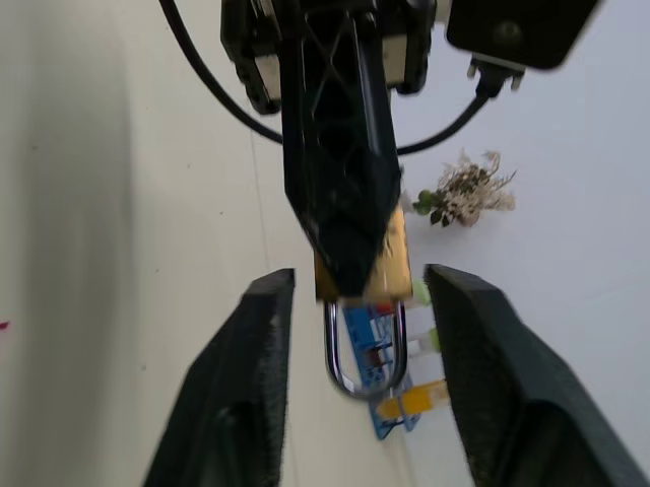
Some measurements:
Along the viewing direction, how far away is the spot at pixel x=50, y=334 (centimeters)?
Approx. 15.8 cm
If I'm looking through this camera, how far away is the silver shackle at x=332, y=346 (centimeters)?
Approx. 10.3 cm
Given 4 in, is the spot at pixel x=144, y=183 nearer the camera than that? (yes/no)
No
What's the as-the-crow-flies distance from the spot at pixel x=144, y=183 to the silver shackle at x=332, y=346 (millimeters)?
Approx. 187 mm
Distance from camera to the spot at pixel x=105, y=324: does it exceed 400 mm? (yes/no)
No
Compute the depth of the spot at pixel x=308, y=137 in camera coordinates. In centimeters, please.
Approx. 9.5 cm
